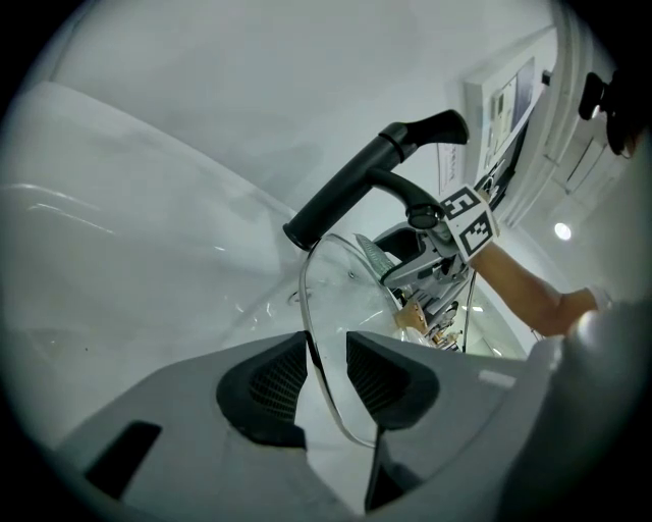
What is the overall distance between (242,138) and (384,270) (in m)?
0.26

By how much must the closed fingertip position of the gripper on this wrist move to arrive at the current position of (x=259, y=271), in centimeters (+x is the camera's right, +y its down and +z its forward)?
(-6.2, -4.2, 0.9)

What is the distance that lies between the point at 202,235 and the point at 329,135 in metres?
0.22

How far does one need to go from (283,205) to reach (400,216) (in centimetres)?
36.9

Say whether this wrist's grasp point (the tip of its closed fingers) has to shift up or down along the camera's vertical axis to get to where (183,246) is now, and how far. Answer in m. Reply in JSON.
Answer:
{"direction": "up", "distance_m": 0.061}

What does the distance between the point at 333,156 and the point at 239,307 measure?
245 millimetres

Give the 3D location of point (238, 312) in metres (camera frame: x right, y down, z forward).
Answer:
(-0.064, 0.040, 0.102)

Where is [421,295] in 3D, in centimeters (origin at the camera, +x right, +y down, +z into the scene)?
(60.1, 23.5, 86.8)

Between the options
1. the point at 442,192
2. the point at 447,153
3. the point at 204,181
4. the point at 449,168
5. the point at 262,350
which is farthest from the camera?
the point at 442,192

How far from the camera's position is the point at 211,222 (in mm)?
98

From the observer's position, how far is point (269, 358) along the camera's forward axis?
62 millimetres

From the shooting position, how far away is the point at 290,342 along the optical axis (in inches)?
3.27

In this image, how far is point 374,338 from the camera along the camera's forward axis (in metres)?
0.08

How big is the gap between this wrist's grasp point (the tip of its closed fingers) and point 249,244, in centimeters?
9.8

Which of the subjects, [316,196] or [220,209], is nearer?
[220,209]

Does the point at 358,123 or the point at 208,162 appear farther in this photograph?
the point at 358,123

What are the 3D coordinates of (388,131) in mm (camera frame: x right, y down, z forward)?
(66, -134, 129)

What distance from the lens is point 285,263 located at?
147 mm

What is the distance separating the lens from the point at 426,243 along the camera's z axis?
21.4 cm

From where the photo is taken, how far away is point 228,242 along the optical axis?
0.343 ft

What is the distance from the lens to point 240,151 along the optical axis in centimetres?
15.9

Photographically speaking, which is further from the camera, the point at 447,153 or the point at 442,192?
the point at 442,192

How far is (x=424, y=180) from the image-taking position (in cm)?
37.5

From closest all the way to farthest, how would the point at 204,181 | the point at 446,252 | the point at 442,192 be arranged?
the point at 204,181 < the point at 446,252 < the point at 442,192

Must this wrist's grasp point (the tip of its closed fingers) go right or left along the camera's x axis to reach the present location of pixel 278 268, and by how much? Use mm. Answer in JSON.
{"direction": "left", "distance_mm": 51}

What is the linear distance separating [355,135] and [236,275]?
0.26 m

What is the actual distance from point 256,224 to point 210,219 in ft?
0.15
